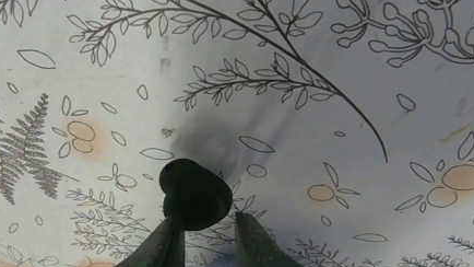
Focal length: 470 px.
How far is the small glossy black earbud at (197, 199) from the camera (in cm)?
14.6
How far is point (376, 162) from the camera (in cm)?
14.0
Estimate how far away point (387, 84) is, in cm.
12.1
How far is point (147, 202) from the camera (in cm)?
16.9
